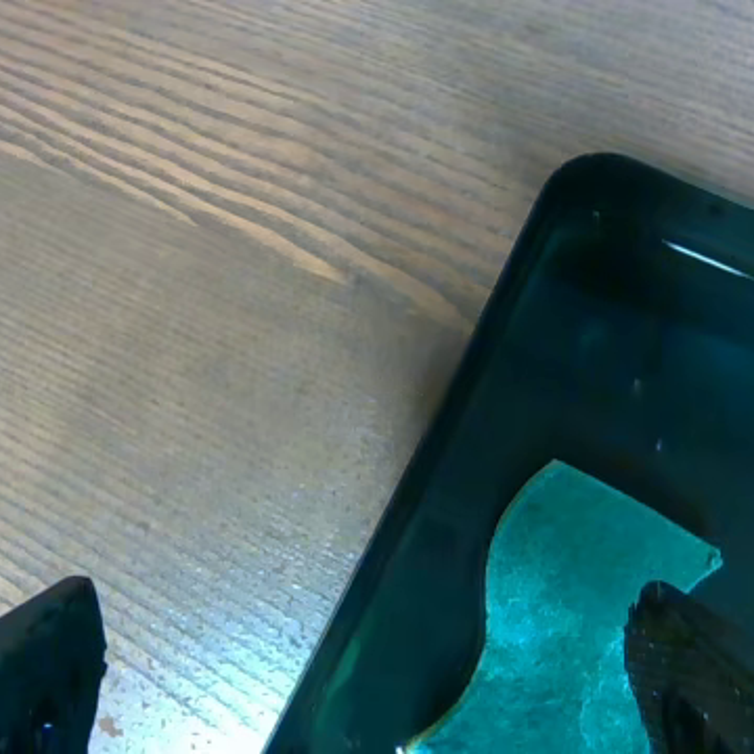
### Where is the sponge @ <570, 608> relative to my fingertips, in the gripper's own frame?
right 6.9 centimetres, then down 9.9 centimetres, then forward 10.1 centimetres

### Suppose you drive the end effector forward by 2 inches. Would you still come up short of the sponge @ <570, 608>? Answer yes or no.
yes

